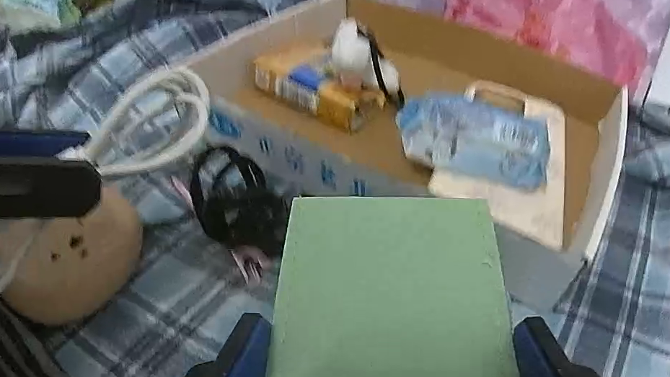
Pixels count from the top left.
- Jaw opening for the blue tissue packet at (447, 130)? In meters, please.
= 0.039
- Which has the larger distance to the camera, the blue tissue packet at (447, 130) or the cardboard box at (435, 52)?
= cardboard box
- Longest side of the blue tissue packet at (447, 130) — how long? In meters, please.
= 0.079
